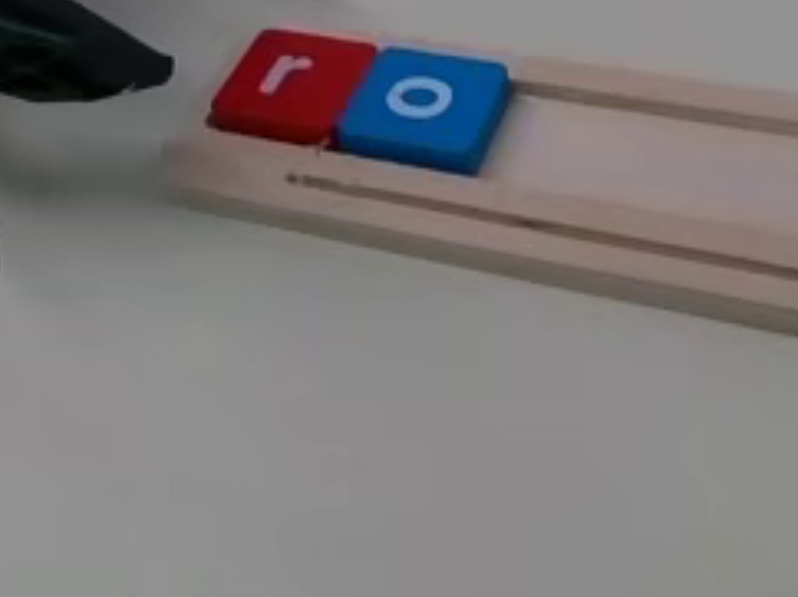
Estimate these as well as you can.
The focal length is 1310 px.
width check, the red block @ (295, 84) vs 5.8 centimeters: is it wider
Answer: No
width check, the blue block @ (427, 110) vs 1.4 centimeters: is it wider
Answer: Yes
